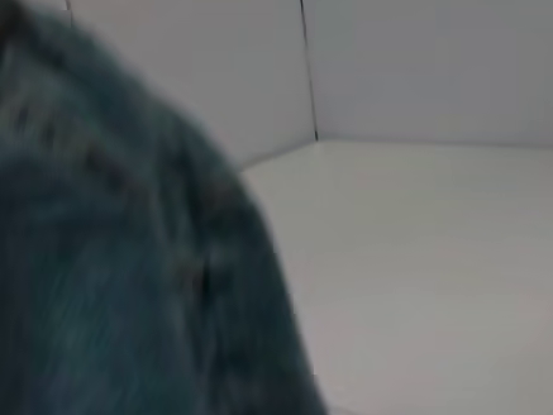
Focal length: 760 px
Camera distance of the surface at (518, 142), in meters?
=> 0.903 m
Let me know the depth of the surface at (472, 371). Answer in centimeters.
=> 46.9 cm
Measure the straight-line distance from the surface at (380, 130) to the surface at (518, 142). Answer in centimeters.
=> 18.2 cm
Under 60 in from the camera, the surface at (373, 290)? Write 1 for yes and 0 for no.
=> 1
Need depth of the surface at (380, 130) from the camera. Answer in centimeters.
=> 100.7 cm
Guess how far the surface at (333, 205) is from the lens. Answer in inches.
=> 33.1 in
